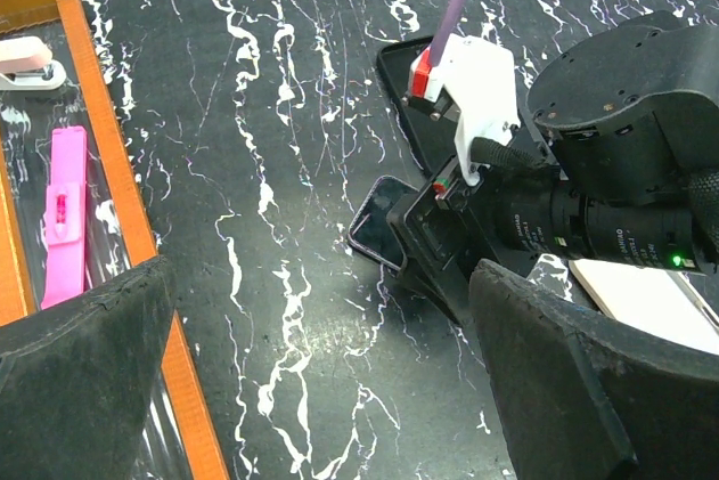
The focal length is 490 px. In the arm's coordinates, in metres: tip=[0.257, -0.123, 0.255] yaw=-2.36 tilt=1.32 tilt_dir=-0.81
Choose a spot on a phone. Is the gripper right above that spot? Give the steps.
Phone: at (373, 241)
Spot straight below the gripper: (300, 371)
Error right in the picture ≈ 0.057 m
Error up in the picture ≈ 0.103 m
Picture right, in the arm's axes = (cos(yaw), sin(yaw)) = (cos(-2.36), sin(-2.36)) = (-0.710, -0.704)
Picture up, in the arm's axes = (-sin(yaw), cos(yaw)) = (0.704, -0.710)
Move = error right × picture right + error up × picture up = 0.057 × (-0.710, -0.704) + 0.103 × (0.704, -0.710) = (0.032, -0.113) m
New position = tip + move = (0.257, -0.123) + (0.032, -0.113) = (0.289, -0.236) m
Distance to move = √(0.032² + (-0.113)²) = 0.117 m
Lined up (within 0.02 m)? 0.117 ≥ 0.02, so no
